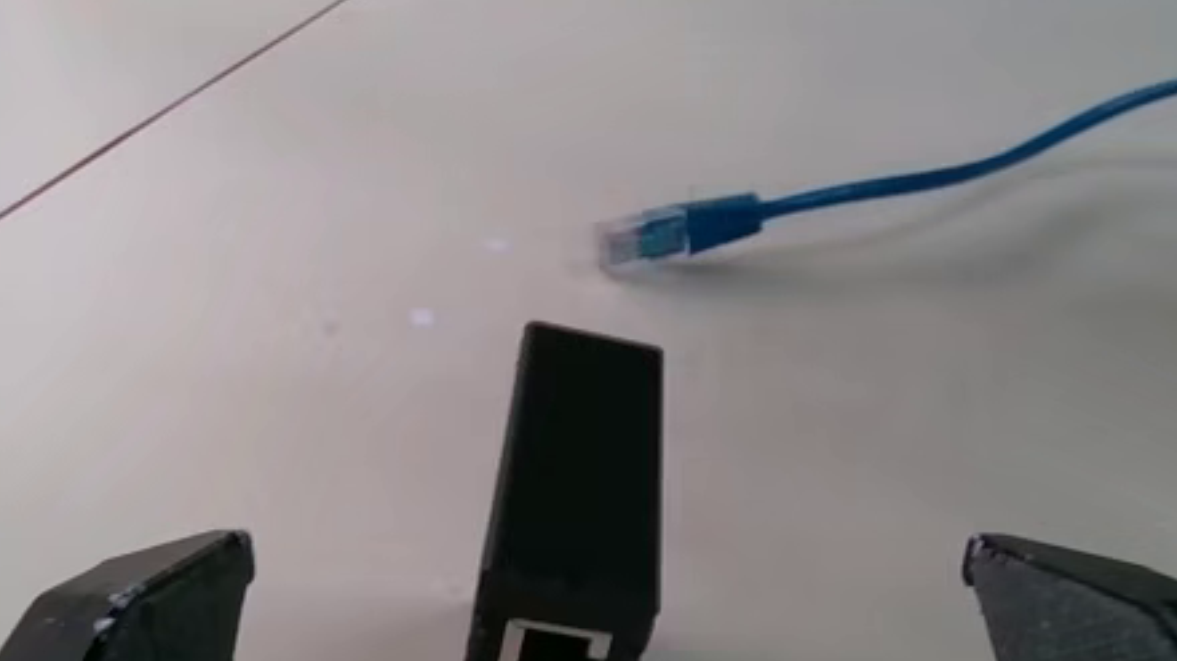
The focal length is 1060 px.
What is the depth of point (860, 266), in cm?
25.4
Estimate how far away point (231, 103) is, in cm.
29.4
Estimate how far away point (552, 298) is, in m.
0.23
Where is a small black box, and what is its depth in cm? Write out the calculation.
Position in the image: (571, 579)
Endpoints: (481, 580), (655, 609)
Span in the image = sqrt((655 - 481)^2 + (609 - 580)^2) = 176 px
Real span ≈ 1.8 cm
Depth = focal length * real span / span in the image = 1060 * 1.8 / 176 = 10.8 cm
